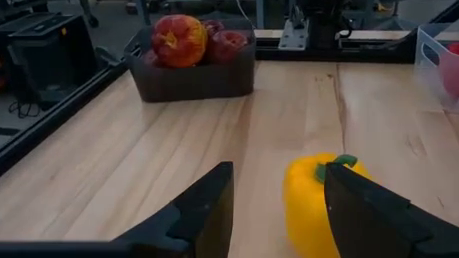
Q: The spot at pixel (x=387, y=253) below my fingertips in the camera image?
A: yes
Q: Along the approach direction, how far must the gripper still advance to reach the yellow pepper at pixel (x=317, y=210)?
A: ~86mm
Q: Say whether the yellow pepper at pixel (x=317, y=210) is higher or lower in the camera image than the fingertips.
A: lower
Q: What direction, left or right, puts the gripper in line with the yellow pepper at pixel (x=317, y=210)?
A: right
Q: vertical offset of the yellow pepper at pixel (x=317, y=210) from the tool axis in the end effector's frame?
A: 73mm down
